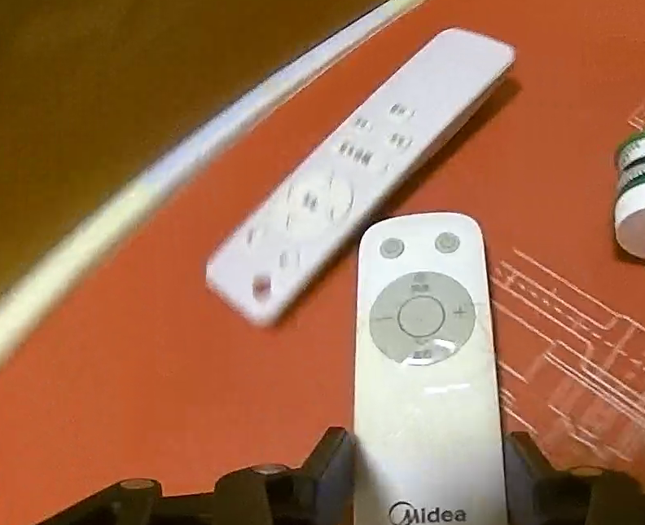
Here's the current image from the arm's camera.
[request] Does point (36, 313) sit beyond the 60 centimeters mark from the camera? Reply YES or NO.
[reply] NO
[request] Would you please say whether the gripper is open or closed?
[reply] Open, with a remote between its jaws
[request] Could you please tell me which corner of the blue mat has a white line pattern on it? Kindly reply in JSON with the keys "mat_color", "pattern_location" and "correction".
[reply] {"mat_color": "orange-red", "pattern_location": "lower right of the picture", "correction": "The mat is orange-red, not blue."}
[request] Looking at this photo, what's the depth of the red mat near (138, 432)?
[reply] I'd estimate 19.8 centimeters.
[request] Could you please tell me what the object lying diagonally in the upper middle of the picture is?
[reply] A white remote control
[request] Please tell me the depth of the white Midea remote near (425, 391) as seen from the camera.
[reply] About 16.1 centimeters from the camera.
